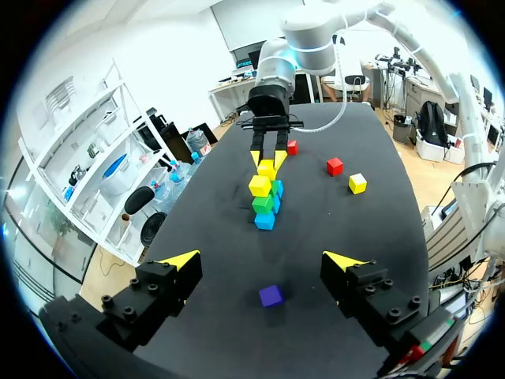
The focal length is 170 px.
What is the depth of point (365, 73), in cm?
176.9
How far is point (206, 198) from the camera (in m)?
0.464
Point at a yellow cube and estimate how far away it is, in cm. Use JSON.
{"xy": [357, 181], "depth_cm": 31.2}
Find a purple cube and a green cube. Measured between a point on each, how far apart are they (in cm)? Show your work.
Purple cube: pixel (271, 295), depth ≈ 22.2 cm
Green cube: pixel (262, 204), depth ≈ 31.1 cm
Difference across the image ≈ 13.7 cm
Depth difference = 31.1 - 22.2 = 8.9 cm
Distance = √(difference across the image² + depth difference²) = √(13.7² + 8.9²) = 16.3 cm
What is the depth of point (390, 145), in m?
0.388
